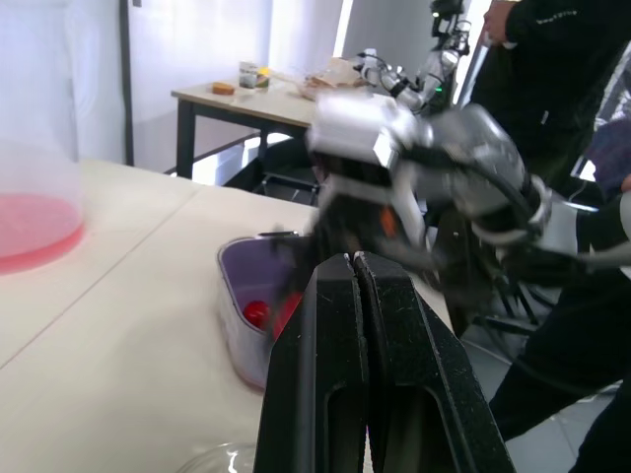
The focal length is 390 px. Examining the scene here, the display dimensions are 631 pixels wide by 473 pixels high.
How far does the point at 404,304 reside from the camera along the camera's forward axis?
6.8 centimetres

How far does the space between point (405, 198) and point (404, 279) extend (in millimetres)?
145

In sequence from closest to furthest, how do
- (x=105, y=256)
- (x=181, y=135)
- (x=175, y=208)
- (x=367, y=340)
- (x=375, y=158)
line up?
(x=367, y=340), (x=375, y=158), (x=105, y=256), (x=175, y=208), (x=181, y=135)

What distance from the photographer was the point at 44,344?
32.5 cm

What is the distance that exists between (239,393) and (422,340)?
28.5 centimetres

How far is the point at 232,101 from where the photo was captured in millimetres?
1274

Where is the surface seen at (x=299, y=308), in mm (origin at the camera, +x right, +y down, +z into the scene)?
(-3, 13, 70)

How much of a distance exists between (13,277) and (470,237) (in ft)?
1.458

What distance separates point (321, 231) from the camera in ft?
0.705

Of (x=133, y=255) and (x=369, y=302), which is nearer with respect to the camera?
(x=369, y=302)

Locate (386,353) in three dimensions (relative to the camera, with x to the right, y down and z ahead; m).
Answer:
(0.011, 0.018, 0.060)

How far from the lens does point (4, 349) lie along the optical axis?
31.3cm

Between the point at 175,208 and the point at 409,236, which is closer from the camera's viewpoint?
the point at 409,236

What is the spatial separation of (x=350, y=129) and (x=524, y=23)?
95.5 cm

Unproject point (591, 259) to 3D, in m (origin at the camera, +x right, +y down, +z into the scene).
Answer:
(0.222, 0.019, 0.311)

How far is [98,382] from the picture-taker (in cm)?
30.1

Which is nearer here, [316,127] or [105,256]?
[316,127]

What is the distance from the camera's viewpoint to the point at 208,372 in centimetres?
32.5

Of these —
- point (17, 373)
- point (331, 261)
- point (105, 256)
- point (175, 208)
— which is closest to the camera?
point (331, 261)

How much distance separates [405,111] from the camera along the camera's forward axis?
0.730 ft

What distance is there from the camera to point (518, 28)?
2.937ft

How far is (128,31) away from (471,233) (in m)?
1.203

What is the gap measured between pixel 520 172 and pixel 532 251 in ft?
0.242
